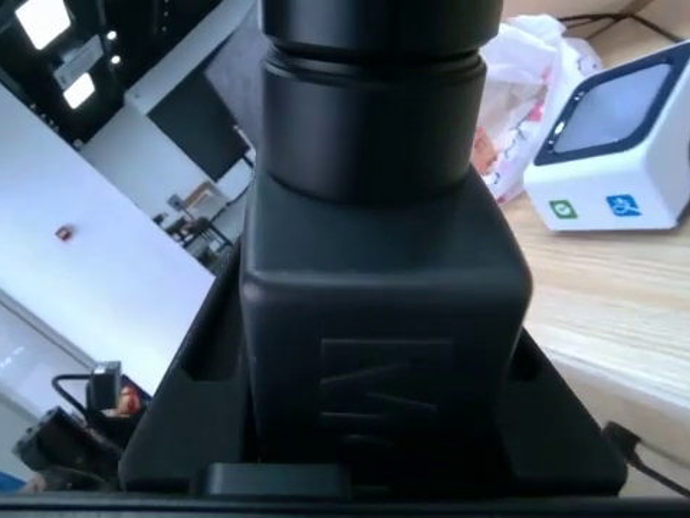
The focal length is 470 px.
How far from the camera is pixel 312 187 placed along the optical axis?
68 mm

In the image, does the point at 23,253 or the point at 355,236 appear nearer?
the point at 355,236

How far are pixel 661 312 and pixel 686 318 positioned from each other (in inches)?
0.53

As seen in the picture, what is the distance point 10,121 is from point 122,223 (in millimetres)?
1042

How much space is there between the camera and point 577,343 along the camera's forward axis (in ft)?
1.00

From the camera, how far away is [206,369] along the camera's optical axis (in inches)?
3.20

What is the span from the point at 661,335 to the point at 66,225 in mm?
3902

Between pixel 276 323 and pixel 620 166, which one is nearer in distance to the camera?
pixel 276 323

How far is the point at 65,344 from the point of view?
11.290 feet

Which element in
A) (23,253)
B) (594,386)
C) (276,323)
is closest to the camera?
(276,323)

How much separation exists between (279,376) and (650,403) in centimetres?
26.6

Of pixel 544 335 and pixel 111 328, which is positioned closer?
pixel 544 335

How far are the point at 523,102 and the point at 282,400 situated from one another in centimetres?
61.1

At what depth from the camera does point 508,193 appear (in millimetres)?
463

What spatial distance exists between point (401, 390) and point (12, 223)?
4040 millimetres

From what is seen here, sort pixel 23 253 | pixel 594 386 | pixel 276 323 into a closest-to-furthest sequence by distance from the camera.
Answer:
pixel 276 323
pixel 594 386
pixel 23 253

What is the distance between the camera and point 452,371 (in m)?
0.07

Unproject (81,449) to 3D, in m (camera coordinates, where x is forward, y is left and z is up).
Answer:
(0.445, 0.262, -0.190)

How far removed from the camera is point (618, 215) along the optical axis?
323 mm

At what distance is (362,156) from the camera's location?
0.207 ft

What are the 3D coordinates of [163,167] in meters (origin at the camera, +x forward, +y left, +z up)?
(4.754, 1.901, 0.948)

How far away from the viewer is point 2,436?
2.78m

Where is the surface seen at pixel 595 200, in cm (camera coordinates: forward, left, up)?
(32.9, -16.8, 3.9)
